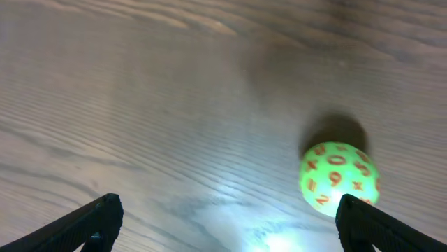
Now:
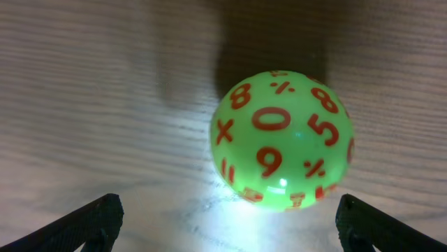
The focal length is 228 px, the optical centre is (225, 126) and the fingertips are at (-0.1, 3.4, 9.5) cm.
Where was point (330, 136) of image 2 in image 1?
[365, 171]
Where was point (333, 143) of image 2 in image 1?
[367, 175]
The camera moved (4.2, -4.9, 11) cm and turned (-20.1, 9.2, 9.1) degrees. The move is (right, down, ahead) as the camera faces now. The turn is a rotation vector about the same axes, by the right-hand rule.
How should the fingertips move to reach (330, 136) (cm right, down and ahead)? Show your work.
Same point in image 1: (365, 171)
Lens distortion: small
Without the rotation = (365, 171) rotated by (20.1, -9.2, -9.1) degrees = (318, 72)
Shift in y = 72 - 136 = -64 px
Pixels from centre = 72 - 126 = -54 px
Depth = (focal length · move down - pixels from centre · move ahead) / shift = (228 · (-4.9) - (-54) · 11) / (-64) = (-1117.2 - (-594)) / (-64) = -523.2 / (-64) = 8.2 cm
Right of the camera = (x - centre x) · depth / focal length = (330 - 225) · 8.2 / 228 = 3.8 cm
Down from the camera = (y - centre y) · depth / focal length = (136 - 126) · 8.2 / 228 = 0.4 cm
From the fingertips = (right, down, depth) - fingertips = (3.8, 0.4, 8.2) - (-0.1, 3.4, 9.5) = (3.9, -3.0, -1.3) cm
Between the fingers? no
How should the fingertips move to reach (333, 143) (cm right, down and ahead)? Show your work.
Same point in image 1: (367, 175)
Lens distortion: small
Without the rotation = (367, 175) rotated by (20.1, -9.2, -9.1) degrees = (320, 75)
Shift in y = 75 - 143 = -68 px
Pixels from centre = 75 - 126 = -51 px
Depth = (focal length · move down - pixels from centre · move ahead) / shift = (228 · (-4.9) - (-51) · 11) / (-68) = (-1117.2 - (-561)) / (-68) = -556.2 / (-68) = 8.2 cm
Right of the camera = (x - centre x) · depth / focal length = (333 - 225) · 8.2 / 228 = 3.9 cm
Down from the camera = (y - centre y) · depth / focal length = (143 - 126) · 8.2 / 228 = 0.6 cm
From the fingertips = (right, down, depth) - fingertips = (3.9, 0.6, 8.2) - (-0.1, 3.4, 9.5) = (4.0, -2.8, -1.3) cm
Between the fingers? no
